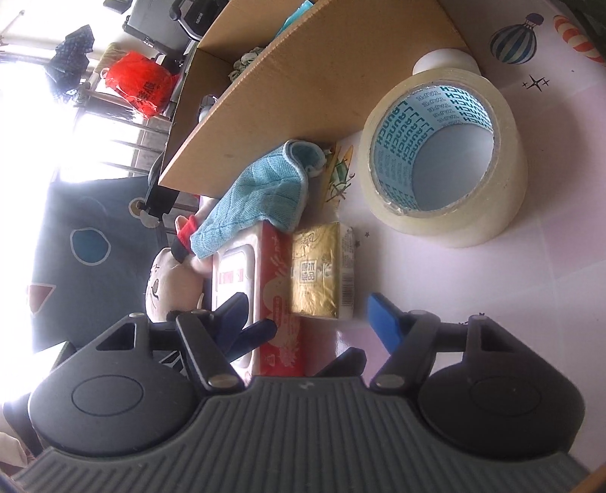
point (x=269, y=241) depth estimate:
264 mm
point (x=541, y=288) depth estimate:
131 mm
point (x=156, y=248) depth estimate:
1342 mm
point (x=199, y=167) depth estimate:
312 mm
